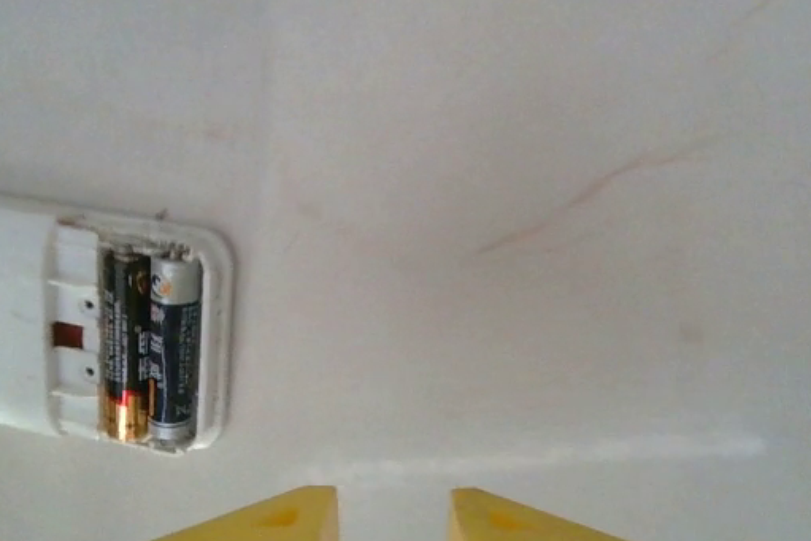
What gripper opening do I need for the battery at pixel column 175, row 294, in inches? 0.4 in
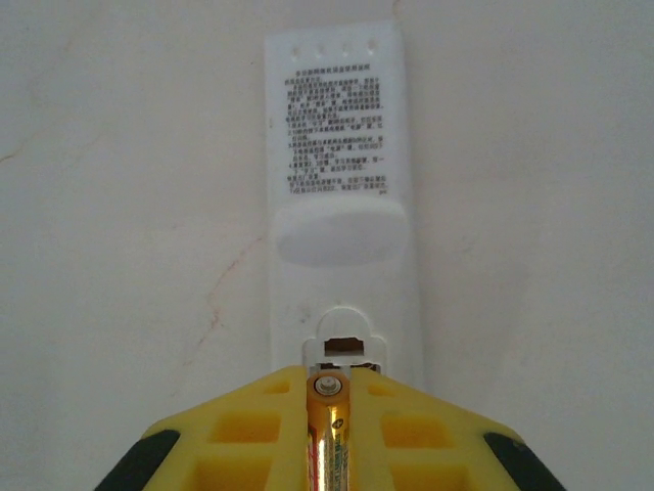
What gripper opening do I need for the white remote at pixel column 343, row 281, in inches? 1.8 in
